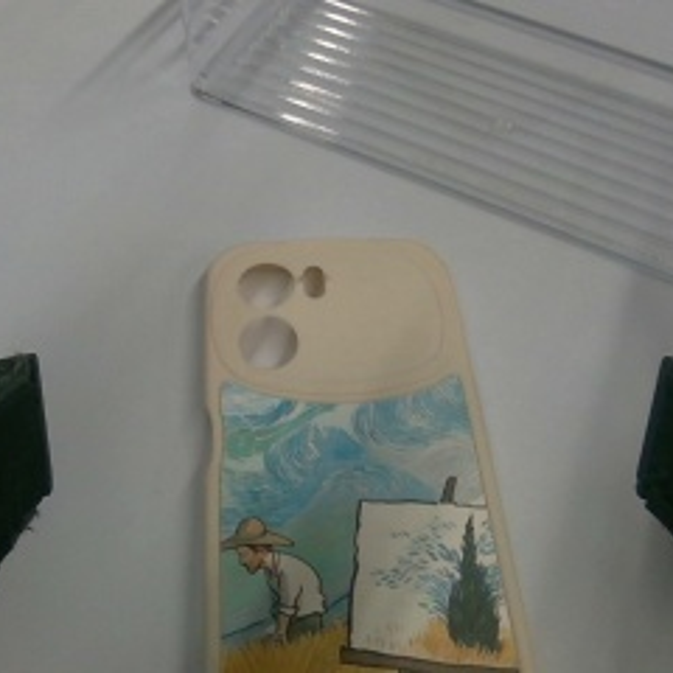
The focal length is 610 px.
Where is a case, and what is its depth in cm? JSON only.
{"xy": [346, 464], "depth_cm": 17.2}
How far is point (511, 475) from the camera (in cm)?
18.3
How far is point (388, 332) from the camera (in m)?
0.195
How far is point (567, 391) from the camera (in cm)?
19.8
